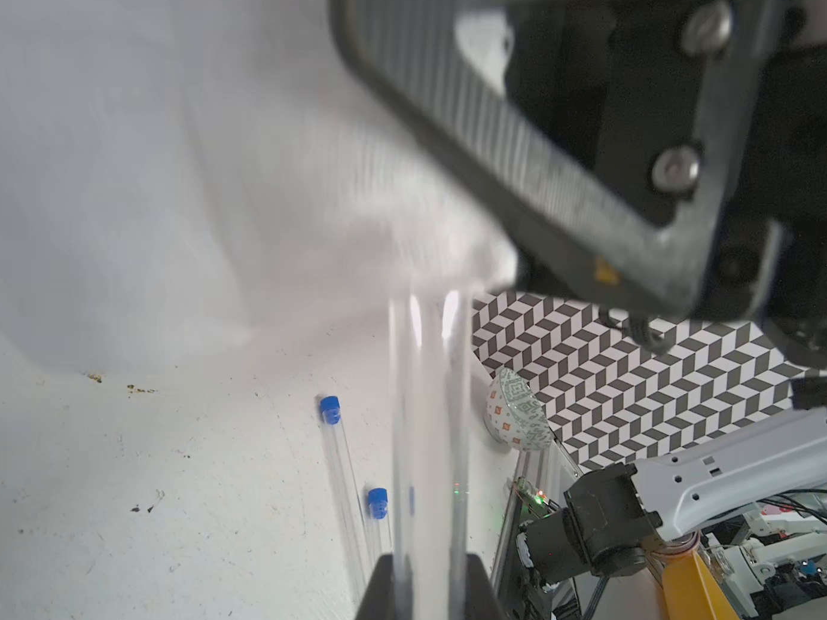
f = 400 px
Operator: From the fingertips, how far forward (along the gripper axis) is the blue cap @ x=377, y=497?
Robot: about 18 centimeters
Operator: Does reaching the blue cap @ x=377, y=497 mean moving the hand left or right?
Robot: left
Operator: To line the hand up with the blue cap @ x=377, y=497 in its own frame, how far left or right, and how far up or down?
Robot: 2 centimeters left, 18 centimeters down
